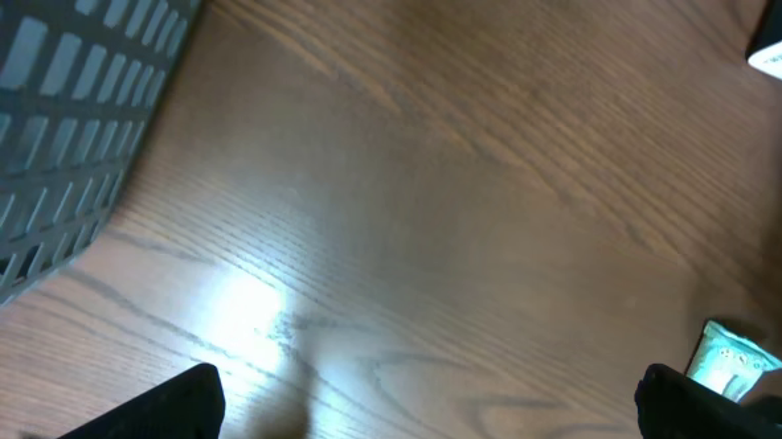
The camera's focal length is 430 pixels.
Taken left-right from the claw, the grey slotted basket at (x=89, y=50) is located 151 mm left.
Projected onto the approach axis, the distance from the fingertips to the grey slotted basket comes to 138 mm.
